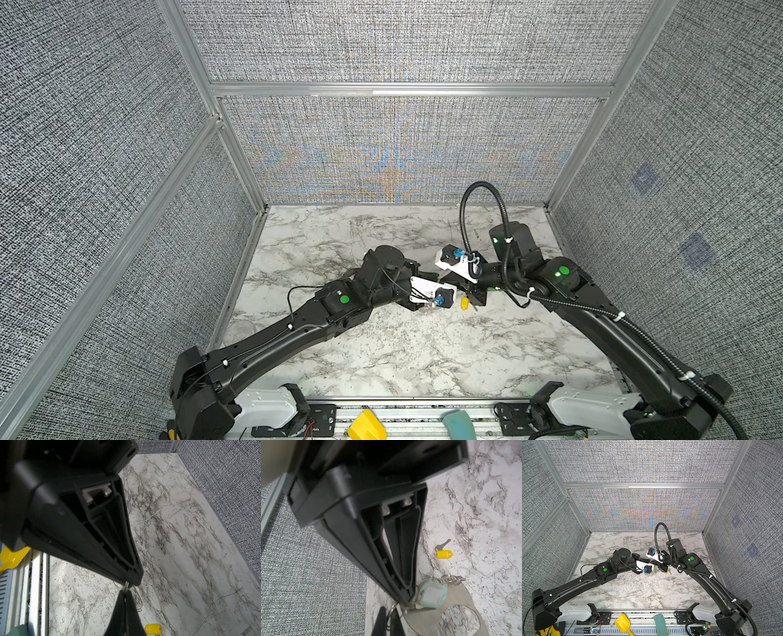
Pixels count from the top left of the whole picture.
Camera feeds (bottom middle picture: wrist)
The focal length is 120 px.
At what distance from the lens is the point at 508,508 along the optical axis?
0.285 m

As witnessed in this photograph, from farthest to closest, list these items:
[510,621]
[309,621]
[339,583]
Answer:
1. [339,583]
2. [309,621]
3. [510,621]

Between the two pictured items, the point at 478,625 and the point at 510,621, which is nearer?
the point at 510,621

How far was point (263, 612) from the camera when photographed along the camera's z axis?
398 millimetres

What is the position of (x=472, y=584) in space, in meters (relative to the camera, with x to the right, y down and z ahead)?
(0.190, 0.104, 0.295)

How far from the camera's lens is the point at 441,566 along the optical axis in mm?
364

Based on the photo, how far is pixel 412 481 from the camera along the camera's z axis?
7.5cm

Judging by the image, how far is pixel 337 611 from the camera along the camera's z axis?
0.547 m

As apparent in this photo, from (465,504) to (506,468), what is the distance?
0.105 m

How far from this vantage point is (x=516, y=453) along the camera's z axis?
0.305 m

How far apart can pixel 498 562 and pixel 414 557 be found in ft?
0.912

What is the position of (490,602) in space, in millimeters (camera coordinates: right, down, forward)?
(207, 128, 262)

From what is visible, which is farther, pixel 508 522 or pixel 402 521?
pixel 508 522

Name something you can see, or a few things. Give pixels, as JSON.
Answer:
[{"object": "teal tag", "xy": [432, 594]}]

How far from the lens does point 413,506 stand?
8.1 cm

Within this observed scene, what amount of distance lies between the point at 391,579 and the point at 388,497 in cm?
4.5

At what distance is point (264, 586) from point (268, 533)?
192 millimetres

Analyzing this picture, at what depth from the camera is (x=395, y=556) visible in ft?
0.330
